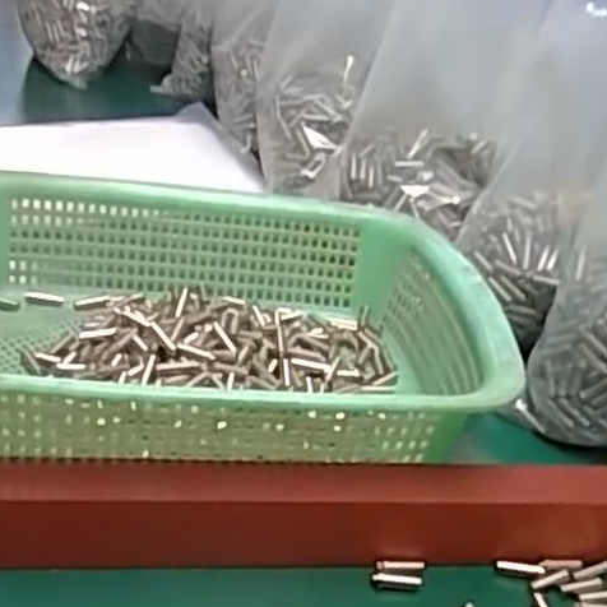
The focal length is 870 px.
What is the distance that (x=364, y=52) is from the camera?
2.370 feet

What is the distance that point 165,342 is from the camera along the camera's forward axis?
1.485ft

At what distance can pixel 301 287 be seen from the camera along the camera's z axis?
1.815ft

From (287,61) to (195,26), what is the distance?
0.661 feet

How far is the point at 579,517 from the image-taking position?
0.39 meters

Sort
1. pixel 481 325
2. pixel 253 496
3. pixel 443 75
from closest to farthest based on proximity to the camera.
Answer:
pixel 253 496
pixel 481 325
pixel 443 75

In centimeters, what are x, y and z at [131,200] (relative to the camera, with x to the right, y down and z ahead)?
(-10.1, -6.0, 51.7)

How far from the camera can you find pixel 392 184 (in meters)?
0.60

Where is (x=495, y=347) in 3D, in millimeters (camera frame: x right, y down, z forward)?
(91, 21, 407)

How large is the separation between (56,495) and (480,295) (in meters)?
0.23

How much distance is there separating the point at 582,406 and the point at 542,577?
0.366ft

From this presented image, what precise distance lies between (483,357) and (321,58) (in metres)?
0.41

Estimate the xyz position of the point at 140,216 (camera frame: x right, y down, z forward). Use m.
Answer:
(-0.122, -0.065, 0.658)

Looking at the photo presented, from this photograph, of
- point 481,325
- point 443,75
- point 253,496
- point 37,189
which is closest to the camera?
point 253,496

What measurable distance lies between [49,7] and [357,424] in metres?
0.72

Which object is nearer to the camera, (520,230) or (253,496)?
(253,496)

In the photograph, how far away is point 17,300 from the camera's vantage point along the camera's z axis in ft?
1.67

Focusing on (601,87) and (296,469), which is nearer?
(296,469)

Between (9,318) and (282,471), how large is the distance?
21.5 centimetres

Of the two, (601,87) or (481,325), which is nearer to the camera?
(481,325)

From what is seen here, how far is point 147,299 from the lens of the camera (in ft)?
1.73

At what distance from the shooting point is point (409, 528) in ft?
1.22

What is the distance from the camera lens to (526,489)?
0.38m
